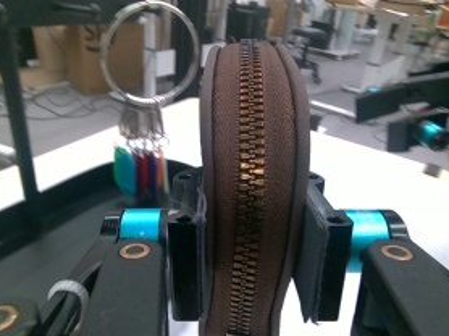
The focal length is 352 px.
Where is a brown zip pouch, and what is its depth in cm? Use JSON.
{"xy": [253, 186], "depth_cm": 8.2}
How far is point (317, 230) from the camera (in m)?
0.080
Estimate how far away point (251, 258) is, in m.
0.087
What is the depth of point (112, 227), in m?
0.091
